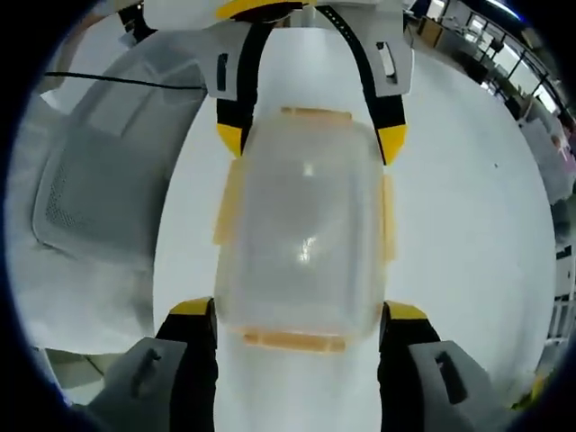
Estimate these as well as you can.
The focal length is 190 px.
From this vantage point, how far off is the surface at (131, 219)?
168 millimeters or so.
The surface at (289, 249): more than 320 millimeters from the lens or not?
No.
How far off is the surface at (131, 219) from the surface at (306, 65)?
Just about 385 millimeters.
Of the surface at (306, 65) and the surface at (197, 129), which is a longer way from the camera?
The surface at (306, 65), it's more distant.
